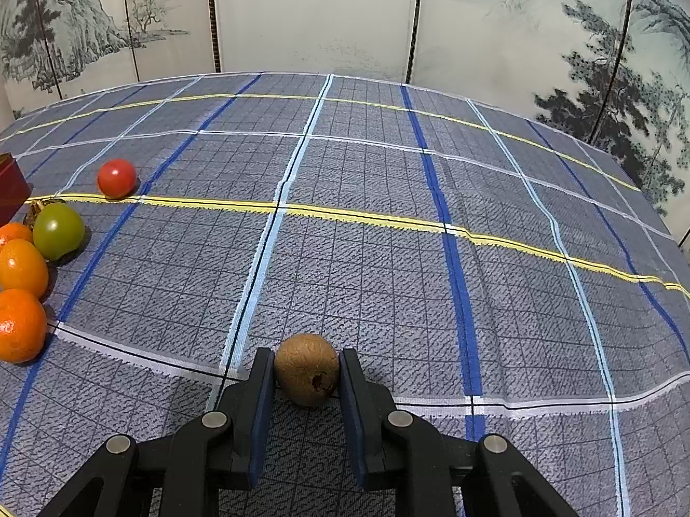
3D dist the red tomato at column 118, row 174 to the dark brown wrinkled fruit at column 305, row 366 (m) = 0.188
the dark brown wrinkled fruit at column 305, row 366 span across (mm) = 25
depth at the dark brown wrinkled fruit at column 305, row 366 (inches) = 4.1
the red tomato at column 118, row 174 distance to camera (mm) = 190
